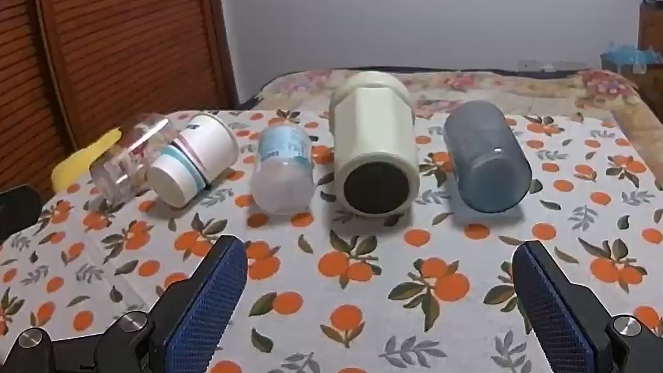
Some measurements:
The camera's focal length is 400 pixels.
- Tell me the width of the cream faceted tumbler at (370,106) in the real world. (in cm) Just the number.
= 6.7
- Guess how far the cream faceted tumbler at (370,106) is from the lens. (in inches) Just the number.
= 13.9
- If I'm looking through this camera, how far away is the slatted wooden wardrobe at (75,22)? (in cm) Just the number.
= 72.4
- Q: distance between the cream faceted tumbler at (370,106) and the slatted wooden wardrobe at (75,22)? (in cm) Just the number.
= 84.9
